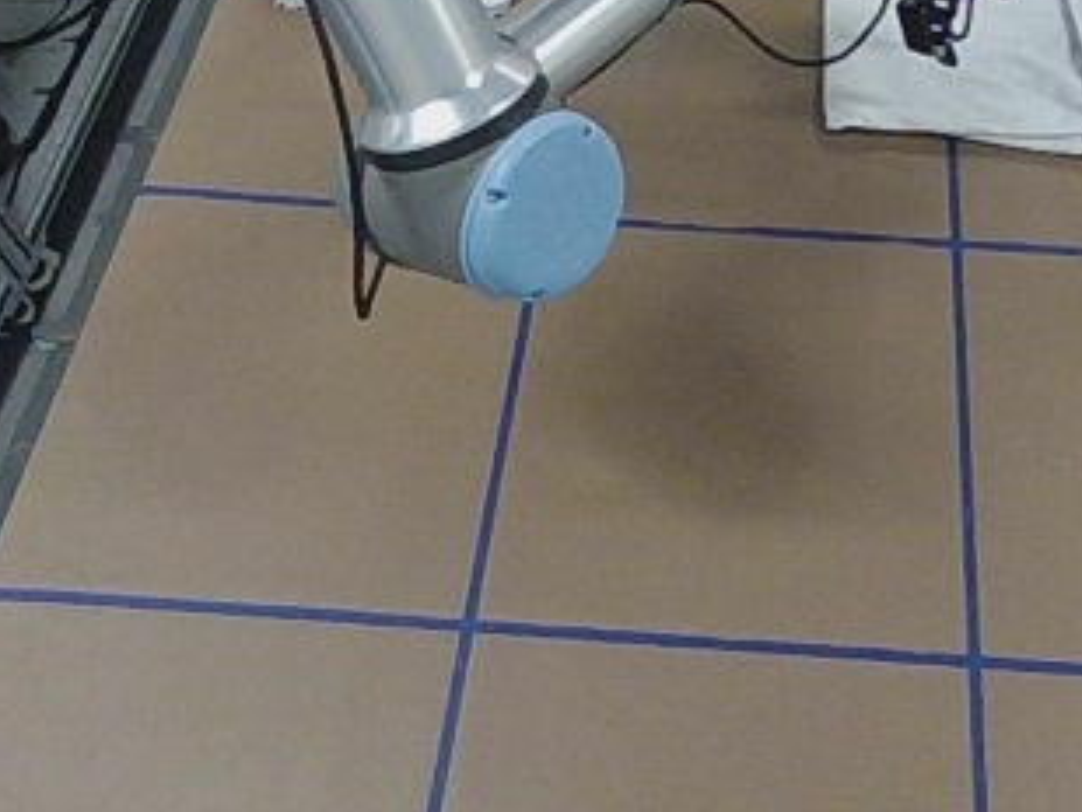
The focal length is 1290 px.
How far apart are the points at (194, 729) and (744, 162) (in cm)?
69.6
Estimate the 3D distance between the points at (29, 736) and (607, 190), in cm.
63.2
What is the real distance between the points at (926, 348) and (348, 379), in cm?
51.8
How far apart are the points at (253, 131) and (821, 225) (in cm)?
58.2
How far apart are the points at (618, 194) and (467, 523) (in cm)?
40.6
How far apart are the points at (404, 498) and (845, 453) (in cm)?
37.5
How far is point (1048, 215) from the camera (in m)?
1.26
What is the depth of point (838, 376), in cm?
115.4
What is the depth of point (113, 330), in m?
1.18
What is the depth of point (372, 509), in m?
1.08
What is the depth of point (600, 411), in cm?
113.1
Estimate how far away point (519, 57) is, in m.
0.76
